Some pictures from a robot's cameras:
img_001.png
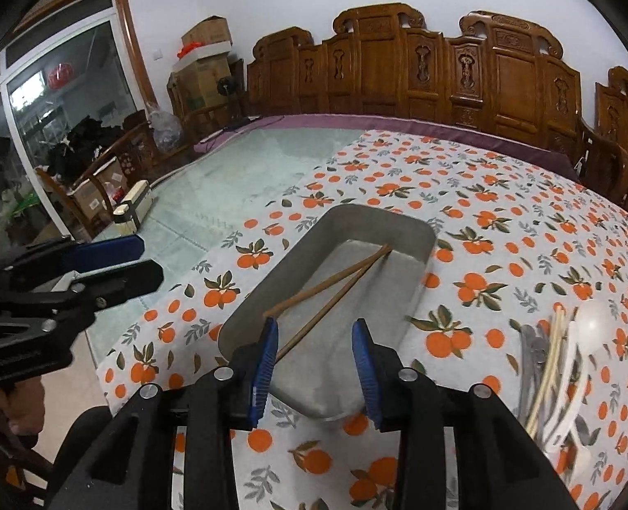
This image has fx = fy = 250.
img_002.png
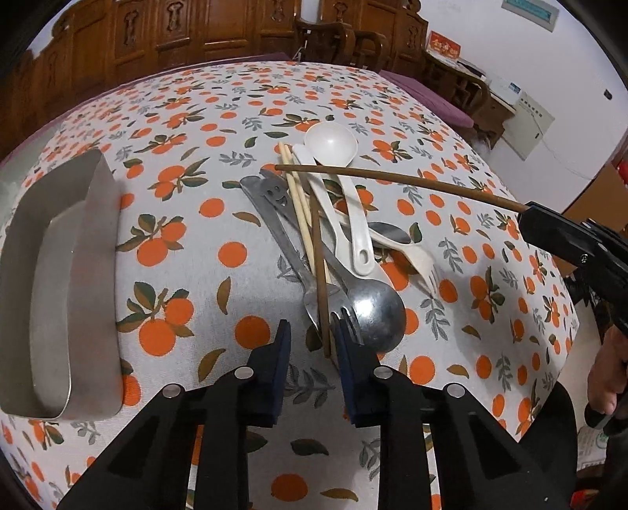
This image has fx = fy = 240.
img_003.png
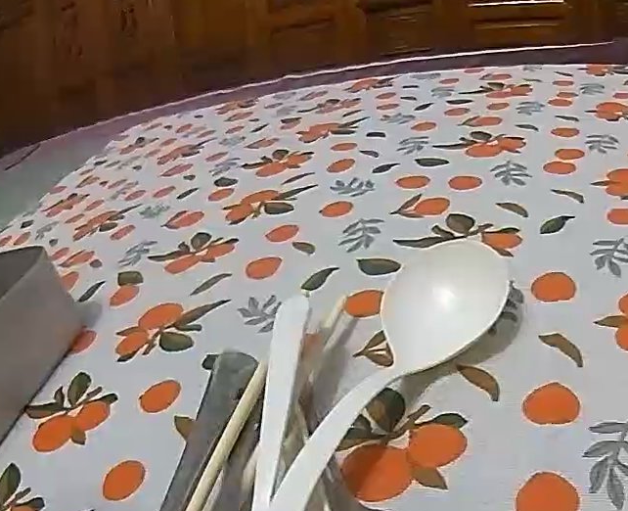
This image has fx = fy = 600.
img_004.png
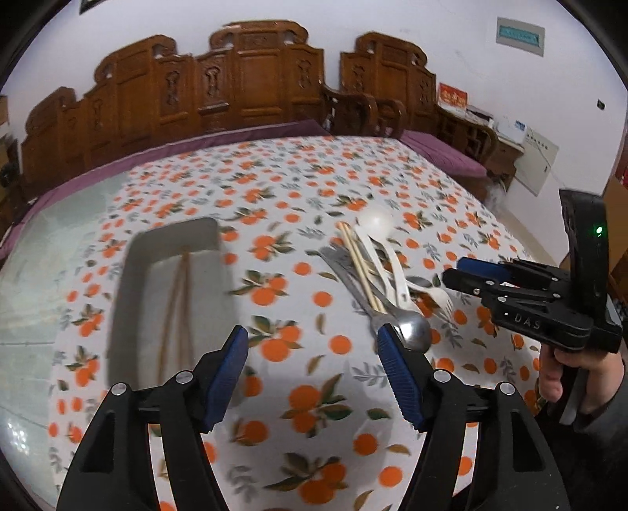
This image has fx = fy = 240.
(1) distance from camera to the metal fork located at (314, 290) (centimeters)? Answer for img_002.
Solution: About 15.6 cm from the camera.
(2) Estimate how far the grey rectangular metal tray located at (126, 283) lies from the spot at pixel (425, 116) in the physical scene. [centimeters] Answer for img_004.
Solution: 174.6 cm
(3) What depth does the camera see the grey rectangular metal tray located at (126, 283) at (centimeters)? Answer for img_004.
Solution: Depth: 20.6 cm.
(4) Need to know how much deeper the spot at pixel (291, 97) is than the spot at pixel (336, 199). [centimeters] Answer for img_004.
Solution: It's 64.0 cm farther away.
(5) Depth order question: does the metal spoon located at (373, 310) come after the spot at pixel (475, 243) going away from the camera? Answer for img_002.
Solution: No
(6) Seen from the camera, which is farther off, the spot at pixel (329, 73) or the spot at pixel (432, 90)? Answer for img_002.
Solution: Looks like the spot at pixel (432, 90).
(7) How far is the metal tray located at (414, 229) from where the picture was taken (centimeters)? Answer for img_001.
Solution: Estimated at 24.9 cm.
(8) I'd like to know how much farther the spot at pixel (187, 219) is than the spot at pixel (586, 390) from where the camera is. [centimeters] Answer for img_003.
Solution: 23.8 cm behind.
